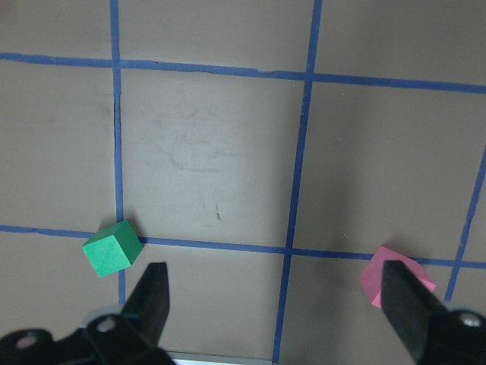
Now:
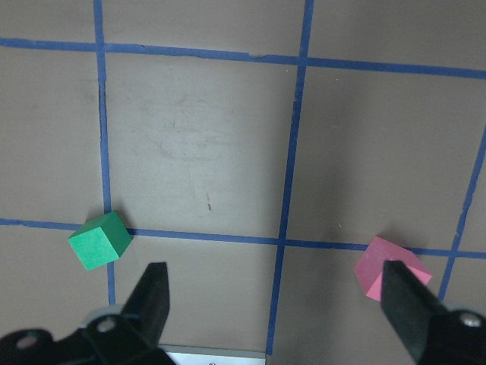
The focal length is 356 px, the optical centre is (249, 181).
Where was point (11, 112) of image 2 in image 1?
[29, 125]
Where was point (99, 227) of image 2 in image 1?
[111, 235]
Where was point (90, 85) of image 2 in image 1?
[106, 99]
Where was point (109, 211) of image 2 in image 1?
[121, 219]
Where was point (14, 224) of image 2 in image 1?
[30, 232]
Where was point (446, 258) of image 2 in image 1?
[451, 268]
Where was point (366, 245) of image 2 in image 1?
[371, 255]
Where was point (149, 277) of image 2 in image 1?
on the gripper
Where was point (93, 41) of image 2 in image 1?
[110, 58]
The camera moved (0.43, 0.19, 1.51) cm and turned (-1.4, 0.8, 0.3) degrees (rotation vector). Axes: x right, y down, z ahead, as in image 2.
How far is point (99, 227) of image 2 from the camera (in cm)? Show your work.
Same point in image 1: (111, 235)
Lens distortion: small
With the camera's turn undone = (111, 235) rotated by (1.4, -0.8, -0.3) degrees = (106, 227)
Disparity in x = 106 - 99 = 7 px, too small to triangulate
Depth: about 43.8 cm
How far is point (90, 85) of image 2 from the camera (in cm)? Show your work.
Same point in image 1: (106, 99)
Lens distortion: small
With the camera's turn undone = (106, 99) rotated by (1.4, -0.8, -0.3) degrees = (99, 90)
Disparity in x = 99 - 90 = 9 px, too small to triangulate
Depth: about 43.2 cm
